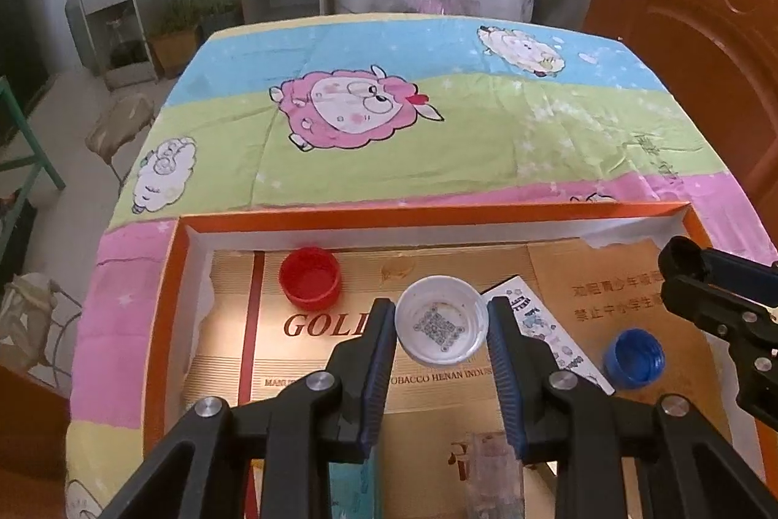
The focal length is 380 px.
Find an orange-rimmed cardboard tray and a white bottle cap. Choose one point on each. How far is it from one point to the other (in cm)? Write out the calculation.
Orange-rimmed cardboard tray: pixel (423, 217), depth: about 18.4 cm
White bottle cap: pixel (442, 321), depth: about 12.6 cm
Gap in the image plane: about 3.6 cm
Depth gap = 18.4 - 12.6 = 5.8 cm
Straight-line distance = sqrt(gap in the image plane^2 + depth gap^2) = sqrt(3.6^2 + 5.8^2) = 6.8 cm
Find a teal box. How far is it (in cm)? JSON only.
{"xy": [355, 513], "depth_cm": 10.6}
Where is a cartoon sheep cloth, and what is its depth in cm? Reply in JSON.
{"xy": [386, 102], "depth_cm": 28.3}
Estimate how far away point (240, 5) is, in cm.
124.1
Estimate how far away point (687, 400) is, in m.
0.064
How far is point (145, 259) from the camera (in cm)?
17.0
